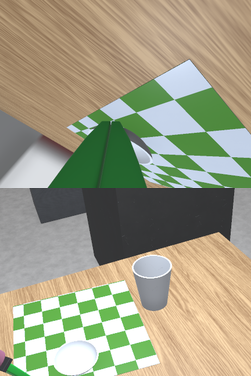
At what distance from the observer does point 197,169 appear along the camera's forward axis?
16.2 cm

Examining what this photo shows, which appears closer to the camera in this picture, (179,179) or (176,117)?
(176,117)

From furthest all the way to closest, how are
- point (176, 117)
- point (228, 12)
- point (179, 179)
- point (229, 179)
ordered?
point (179, 179) → point (229, 179) → point (176, 117) → point (228, 12)

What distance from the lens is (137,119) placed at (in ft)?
0.422

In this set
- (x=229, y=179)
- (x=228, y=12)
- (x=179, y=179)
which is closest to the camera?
(x=228, y=12)

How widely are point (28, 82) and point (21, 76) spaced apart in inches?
0.45

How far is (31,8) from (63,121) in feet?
0.682

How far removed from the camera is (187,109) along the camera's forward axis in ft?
0.293

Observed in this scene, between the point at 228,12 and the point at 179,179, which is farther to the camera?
the point at 179,179

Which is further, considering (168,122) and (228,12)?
(168,122)

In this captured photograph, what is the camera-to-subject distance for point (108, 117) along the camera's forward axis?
14.9 centimetres

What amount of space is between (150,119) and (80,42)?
0.088 metres

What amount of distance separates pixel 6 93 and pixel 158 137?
314mm

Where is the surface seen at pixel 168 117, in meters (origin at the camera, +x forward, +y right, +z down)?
(0.106, 0.037, 0.021)

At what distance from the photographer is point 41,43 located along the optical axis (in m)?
0.100

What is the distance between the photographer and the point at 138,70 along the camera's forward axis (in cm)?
8.2

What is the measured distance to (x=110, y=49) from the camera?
0.078 meters

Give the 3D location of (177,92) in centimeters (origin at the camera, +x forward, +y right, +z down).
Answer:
(8.3, 3.5, -0.1)

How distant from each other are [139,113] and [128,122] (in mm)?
27

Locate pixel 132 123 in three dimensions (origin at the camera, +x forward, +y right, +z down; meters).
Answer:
(0.138, 0.008, 0.033)

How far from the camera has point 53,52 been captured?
0.102 meters

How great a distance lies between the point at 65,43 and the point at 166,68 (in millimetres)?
74

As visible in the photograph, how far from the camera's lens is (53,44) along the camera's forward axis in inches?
3.76
